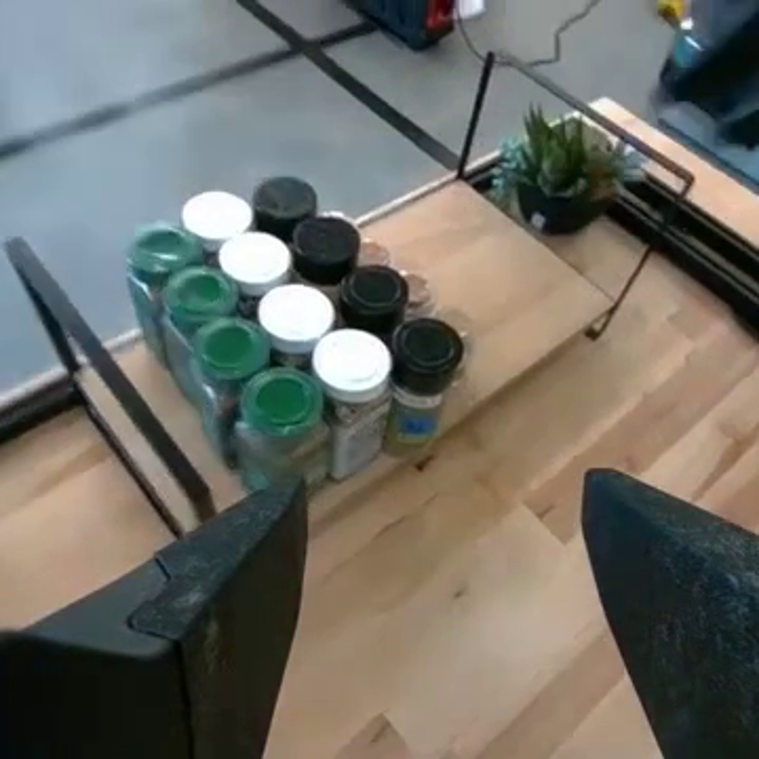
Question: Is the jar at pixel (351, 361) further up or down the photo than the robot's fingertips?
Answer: up

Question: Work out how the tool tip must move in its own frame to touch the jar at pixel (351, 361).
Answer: left by 2.5 centimeters, then down by 6.6 centimeters, then forward by 27.8 centimeters

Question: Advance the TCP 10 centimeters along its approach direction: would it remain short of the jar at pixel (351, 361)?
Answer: yes

